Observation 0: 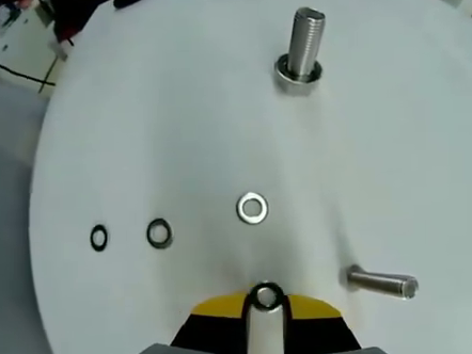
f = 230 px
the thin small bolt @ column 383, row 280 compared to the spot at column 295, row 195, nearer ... the thin small bolt @ column 383, row 280
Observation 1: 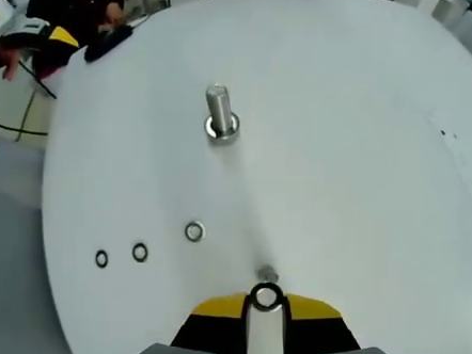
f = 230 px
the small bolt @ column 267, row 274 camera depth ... 7.2 inches
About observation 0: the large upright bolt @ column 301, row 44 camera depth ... 4.8 inches
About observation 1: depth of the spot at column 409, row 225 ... 7.4 inches
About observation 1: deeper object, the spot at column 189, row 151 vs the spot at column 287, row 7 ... the spot at column 287, row 7
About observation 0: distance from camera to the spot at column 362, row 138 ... 5.7 inches
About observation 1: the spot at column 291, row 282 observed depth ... 7.1 inches
